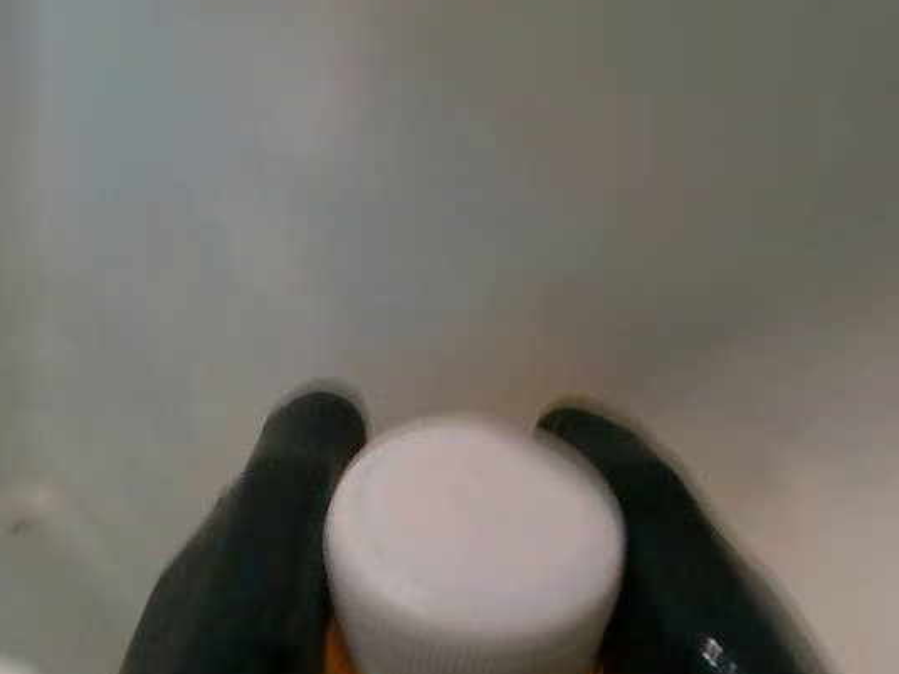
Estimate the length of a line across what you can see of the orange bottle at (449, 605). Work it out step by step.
Physical size ≈ 2.5 cm
Opposite edges: (334, 604), (614, 608)
Size in the image = √((614 - 334)² + (608 - 604)²) = 280 px
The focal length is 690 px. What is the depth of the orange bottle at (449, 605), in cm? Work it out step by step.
Distance = focal length × physical size / size in the image = 690 × 2.5 / 280 = 6.2 cm
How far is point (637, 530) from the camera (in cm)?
6.5
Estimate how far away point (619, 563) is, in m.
0.062
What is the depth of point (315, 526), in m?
0.065
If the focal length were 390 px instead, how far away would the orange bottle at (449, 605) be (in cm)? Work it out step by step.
Distance = focal length × physical size / size in the image = 390 × 2.5 / 280 = 3.5 cm
